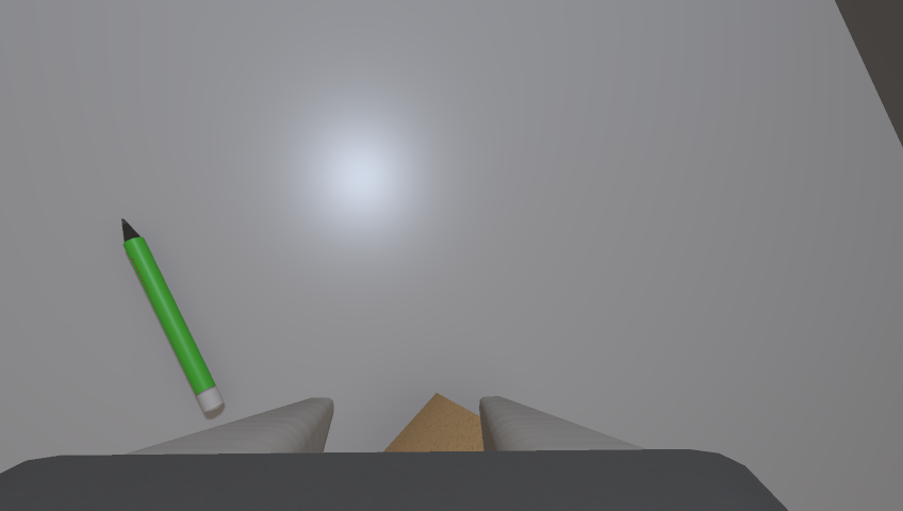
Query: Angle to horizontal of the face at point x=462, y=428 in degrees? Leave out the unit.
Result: 90
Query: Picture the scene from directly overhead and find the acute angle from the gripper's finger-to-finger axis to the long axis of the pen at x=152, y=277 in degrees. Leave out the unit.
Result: 62
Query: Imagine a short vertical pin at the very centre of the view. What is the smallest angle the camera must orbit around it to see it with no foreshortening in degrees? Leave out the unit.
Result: 75
